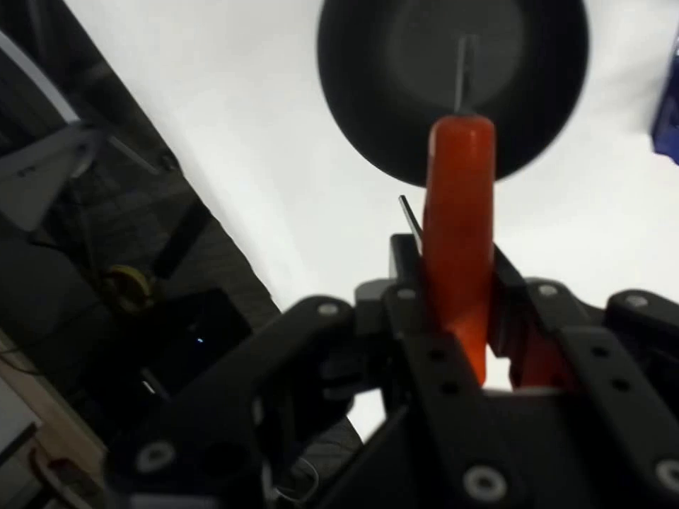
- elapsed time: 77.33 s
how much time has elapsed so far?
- 77.33 seconds
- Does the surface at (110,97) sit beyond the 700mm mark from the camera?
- Yes.
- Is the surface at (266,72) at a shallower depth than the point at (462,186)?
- No.
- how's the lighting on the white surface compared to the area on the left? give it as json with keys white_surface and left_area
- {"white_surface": "bright", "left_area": "dark"}
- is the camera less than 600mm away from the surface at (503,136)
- Yes.
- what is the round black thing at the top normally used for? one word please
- cooking
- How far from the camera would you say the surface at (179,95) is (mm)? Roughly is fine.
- 534mm.
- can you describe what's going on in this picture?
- a black gripper is holding a tool with an orange-red handle over a white surface, with a round black bowl or pan under the tool's metal end. part of a dark blue object shows at the right edge. off to the left, past the edge of the white surface, there's a dark, cluttered floor area.
